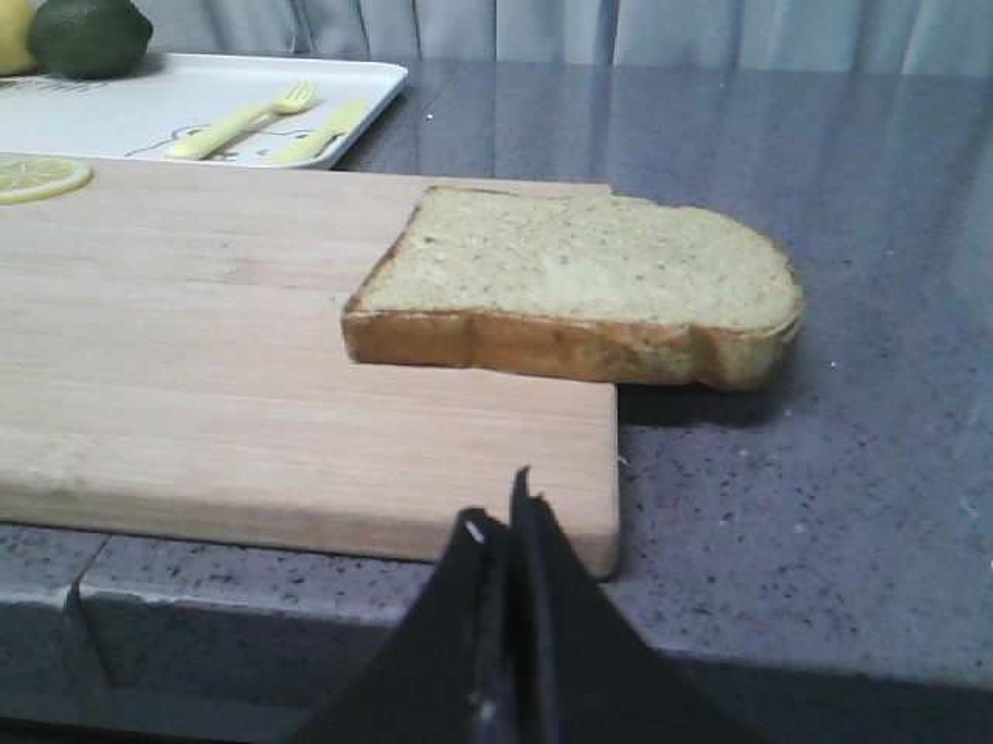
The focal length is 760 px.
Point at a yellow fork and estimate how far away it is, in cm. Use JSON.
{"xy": [241, 126], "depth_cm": 47.8}
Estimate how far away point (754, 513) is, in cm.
20.9
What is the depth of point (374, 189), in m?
0.370
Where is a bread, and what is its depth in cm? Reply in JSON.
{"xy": [574, 296], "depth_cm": 24.5}
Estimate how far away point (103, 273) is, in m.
0.290
